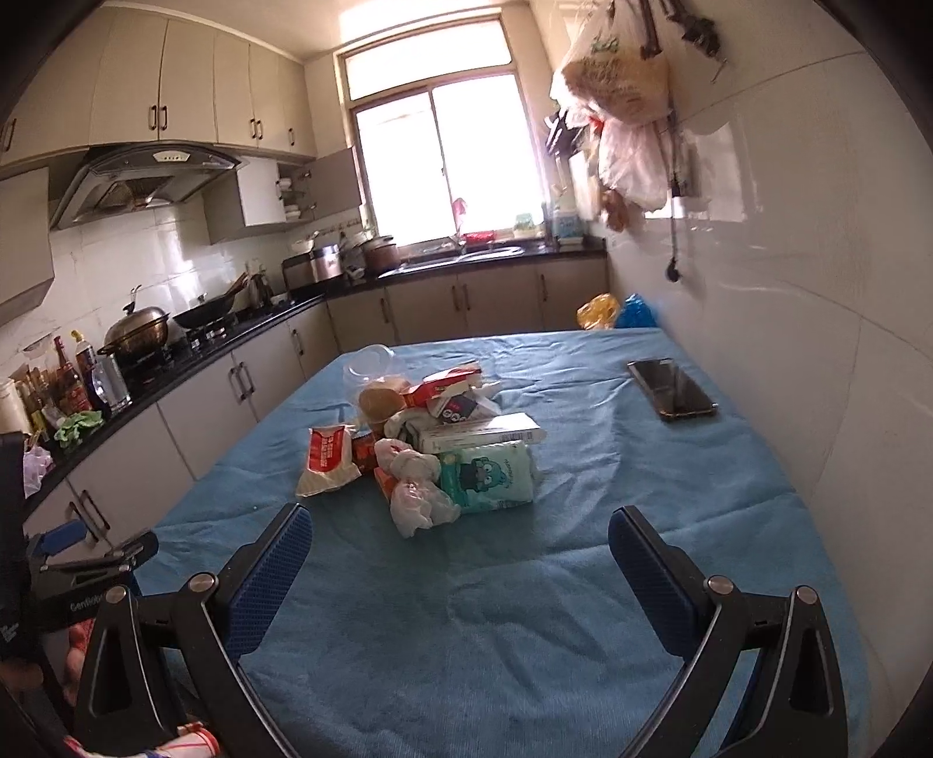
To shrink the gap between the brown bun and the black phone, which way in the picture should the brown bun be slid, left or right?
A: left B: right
B
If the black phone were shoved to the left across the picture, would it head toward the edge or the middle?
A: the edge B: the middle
B
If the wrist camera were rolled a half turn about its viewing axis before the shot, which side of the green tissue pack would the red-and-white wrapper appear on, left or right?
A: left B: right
B
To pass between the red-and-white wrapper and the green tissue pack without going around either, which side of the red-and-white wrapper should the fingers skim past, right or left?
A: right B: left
A
